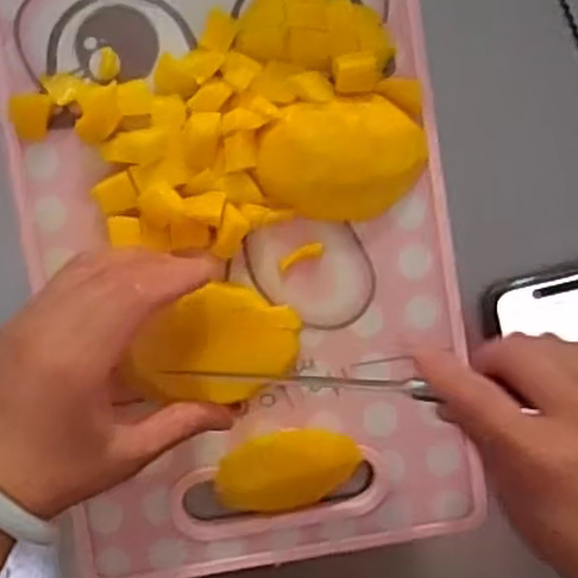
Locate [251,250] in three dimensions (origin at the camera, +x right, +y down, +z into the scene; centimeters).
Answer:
(-2.0, -2.1, 45.8)

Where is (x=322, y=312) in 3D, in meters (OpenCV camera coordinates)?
(0.018, 0.012, 0.465)

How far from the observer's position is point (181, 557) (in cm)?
46.2

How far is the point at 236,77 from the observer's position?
442 mm

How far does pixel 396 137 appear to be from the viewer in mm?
443

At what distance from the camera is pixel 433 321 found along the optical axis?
46.8cm

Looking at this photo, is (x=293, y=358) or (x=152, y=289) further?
(x=293, y=358)

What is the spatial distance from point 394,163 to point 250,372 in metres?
0.13

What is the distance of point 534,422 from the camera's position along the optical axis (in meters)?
0.37

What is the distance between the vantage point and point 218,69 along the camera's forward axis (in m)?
0.44

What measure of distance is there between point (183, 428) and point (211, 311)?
0.212 feet

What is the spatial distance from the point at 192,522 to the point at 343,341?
0.13 meters

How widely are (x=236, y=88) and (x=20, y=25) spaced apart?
0.381 ft

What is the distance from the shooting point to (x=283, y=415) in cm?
46.9

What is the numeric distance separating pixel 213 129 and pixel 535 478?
22.6 cm

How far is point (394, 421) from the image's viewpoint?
47.3 cm

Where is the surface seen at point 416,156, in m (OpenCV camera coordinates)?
(0.067, -0.070, 0.453)

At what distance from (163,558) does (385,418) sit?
0.14m

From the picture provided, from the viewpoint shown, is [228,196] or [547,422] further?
[228,196]

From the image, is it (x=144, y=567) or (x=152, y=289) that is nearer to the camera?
(x=152, y=289)

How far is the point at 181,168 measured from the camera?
1.431 ft
